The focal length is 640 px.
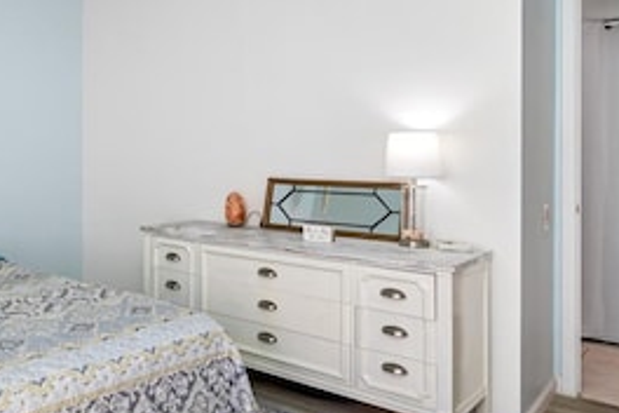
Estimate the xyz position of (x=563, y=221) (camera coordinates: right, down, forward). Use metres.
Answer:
(1.25, 0.06, 3.86)

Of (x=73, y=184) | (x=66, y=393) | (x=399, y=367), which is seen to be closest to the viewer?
(x=66, y=393)

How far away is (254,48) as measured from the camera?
12.9 ft

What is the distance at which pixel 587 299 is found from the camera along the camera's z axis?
5.11m

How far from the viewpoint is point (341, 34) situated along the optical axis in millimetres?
3653

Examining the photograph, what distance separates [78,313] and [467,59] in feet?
7.14

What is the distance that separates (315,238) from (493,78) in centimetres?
113

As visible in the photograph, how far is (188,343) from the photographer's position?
2332 millimetres

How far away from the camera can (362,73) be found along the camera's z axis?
361cm

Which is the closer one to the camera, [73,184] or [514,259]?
[514,259]

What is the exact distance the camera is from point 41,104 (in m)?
4.34

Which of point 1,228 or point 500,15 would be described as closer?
point 500,15

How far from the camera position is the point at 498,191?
3.34m

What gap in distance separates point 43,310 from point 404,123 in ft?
6.73

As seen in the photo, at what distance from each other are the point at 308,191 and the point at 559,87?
1383 mm

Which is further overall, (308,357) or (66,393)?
(308,357)

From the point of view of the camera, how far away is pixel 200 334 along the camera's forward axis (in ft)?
7.88

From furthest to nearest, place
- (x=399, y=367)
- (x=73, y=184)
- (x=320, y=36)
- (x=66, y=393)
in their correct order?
(x=73, y=184) > (x=320, y=36) > (x=399, y=367) > (x=66, y=393)

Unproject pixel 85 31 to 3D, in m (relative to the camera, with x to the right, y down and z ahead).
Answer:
(-1.72, -1.36, 4.64)

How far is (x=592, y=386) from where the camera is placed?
4200 millimetres

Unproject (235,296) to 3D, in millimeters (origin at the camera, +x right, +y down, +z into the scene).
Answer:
(-409, 465, 3407)

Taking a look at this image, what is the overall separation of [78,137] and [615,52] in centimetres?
375

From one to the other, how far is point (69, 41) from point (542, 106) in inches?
124
